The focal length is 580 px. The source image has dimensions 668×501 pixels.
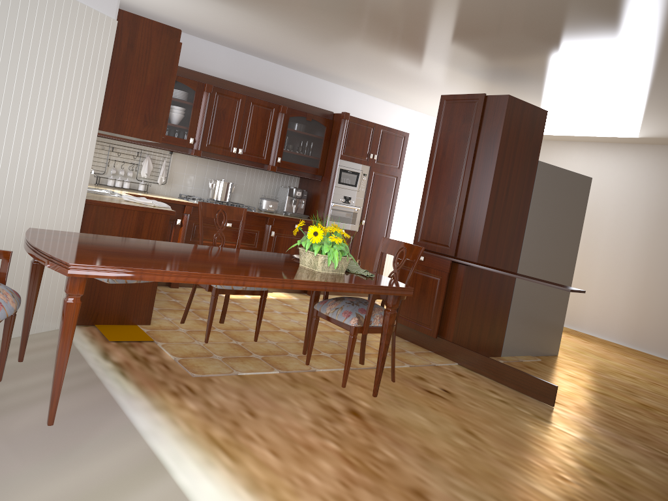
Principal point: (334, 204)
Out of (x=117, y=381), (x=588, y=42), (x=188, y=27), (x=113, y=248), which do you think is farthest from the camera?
(x=188, y=27)

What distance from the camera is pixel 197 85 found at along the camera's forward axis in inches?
214

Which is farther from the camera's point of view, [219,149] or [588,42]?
[219,149]

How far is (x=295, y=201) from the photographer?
6.29m

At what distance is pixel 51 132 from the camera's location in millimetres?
3269

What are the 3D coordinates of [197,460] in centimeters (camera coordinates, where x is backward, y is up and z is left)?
(-228, -101, 54)

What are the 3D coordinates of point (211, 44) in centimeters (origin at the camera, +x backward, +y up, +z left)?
(-594, 165, 127)

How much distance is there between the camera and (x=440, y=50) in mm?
4700

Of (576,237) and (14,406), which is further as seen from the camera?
(576,237)

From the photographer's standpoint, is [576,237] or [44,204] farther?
[576,237]

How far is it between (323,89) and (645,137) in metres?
3.78

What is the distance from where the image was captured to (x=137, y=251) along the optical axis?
232 centimetres

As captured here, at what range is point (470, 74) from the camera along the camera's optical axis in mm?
5272

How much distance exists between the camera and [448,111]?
202 inches

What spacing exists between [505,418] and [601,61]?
103 inches

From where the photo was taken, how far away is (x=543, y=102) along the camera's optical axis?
231 inches

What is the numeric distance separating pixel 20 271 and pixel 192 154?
2.40 metres

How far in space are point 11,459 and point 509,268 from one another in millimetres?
3970

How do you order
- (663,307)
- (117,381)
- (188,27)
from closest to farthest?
(117,381) → (188,27) → (663,307)

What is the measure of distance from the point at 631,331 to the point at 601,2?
5002 millimetres

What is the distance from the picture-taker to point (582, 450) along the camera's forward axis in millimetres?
3182

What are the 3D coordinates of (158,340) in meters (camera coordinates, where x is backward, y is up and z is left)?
(-3.69, -0.87, 1.13)

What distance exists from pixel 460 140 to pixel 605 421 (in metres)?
2.42
